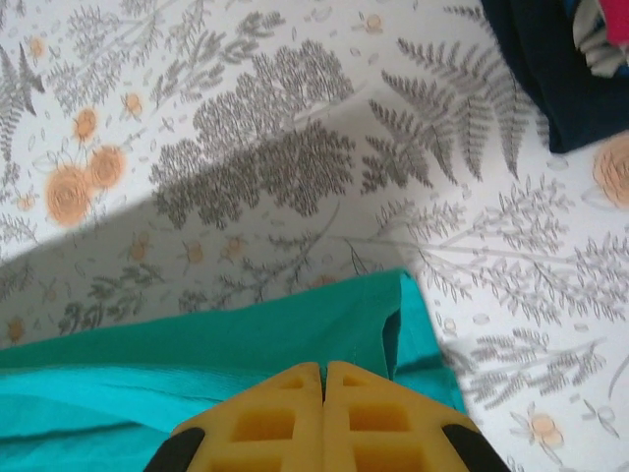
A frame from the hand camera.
the spot at (x=396, y=265) distance to camera: 219 mm.
measured distance the spot at (x=200, y=208) to the spot at (x=448, y=86): 170 mm.
lens-to-spot at (x=254, y=421) distance: 71 mm.
farthest of the spot at (x=92, y=139) and the spot at (x=448, y=86): The spot at (x=92, y=139).
the spot at (x=200, y=208) depth (from camera): 256 mm.
the spot at (x=266, y=114) camera range: 242 mm.
straight-line distance the spot at (x=254, y=421) to the spot at (x=396, y=265): 159 mm.
